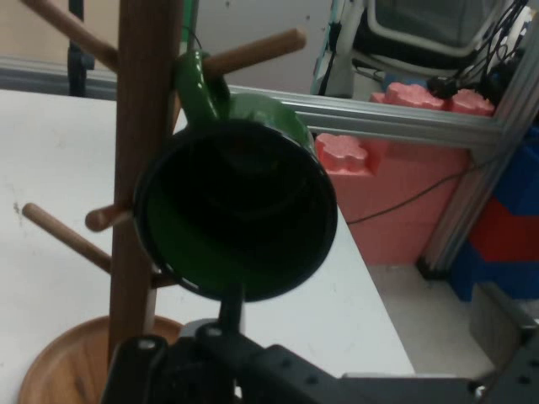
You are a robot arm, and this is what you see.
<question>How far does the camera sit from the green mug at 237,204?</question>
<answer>around 30.9 centimeters</answer>
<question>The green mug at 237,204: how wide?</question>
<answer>around 8.1 centimeters</answer>
